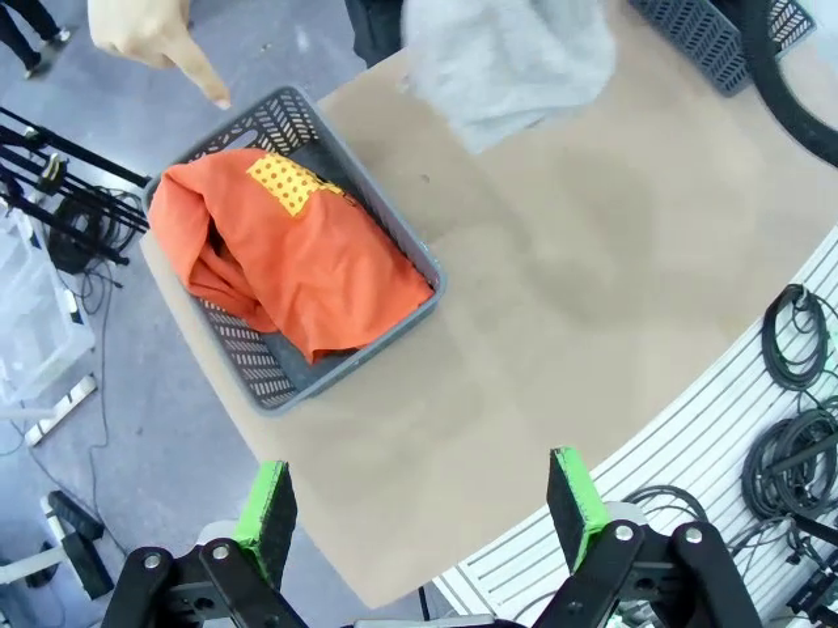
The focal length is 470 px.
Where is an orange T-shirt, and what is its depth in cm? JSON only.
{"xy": [290, 255], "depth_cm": 48.8}
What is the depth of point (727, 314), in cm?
53.1
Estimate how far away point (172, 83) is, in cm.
163.2
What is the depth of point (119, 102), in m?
1.649
